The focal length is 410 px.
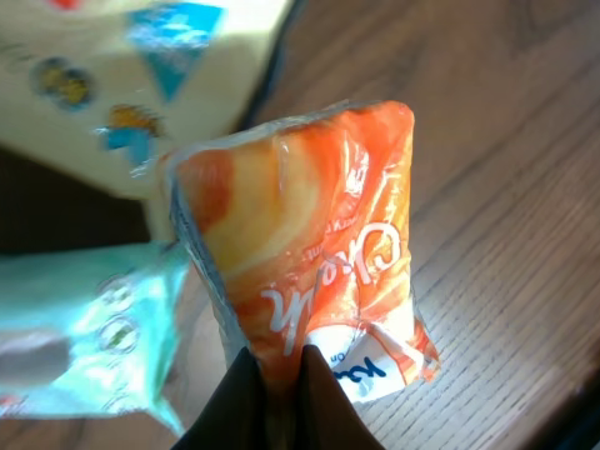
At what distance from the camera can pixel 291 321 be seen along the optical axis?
85 millimetres

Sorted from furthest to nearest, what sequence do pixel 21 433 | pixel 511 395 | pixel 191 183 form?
pixel 511 395
pixel 21 433
pixel 191 183

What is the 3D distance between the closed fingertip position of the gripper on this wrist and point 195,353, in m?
0.096

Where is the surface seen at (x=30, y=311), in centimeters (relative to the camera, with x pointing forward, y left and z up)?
(12.7, 8.9, -2.9)

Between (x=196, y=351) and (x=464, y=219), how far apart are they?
5.52 inches

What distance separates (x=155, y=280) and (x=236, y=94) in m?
0.082

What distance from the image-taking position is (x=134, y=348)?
14.3 centimetres

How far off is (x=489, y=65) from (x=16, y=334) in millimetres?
220

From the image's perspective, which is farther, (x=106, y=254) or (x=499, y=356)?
(x=499, y=356)

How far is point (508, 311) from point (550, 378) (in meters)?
0.050

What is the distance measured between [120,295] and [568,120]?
218 mm

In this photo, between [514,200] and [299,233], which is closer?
[299,233]

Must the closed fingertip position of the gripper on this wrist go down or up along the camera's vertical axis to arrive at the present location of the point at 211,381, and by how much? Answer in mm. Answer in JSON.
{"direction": "down", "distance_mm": 38}

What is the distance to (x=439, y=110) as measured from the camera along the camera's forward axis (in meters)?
0.189

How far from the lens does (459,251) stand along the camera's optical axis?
0.203 metres

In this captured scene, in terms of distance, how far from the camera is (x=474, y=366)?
0.215m

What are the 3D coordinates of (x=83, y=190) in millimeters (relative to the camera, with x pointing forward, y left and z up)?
(159, 89, 14)

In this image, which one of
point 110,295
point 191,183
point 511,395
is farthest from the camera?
point 511,395

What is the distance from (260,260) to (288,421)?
3.3cm

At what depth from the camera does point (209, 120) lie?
16.4 cm

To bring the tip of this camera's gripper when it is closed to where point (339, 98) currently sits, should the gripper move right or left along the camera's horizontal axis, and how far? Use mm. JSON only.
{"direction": "right", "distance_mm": 24}

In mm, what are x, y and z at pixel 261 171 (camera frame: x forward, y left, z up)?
(82, 8, 11)

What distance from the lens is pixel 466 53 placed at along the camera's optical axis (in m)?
0.188

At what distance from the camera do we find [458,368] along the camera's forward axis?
0.213 metres

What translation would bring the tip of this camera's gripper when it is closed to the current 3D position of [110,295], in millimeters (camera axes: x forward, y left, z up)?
(43, 59, 9)

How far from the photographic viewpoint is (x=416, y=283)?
20.0 cm

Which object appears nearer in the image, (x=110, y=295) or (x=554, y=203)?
(x=110, y=295)
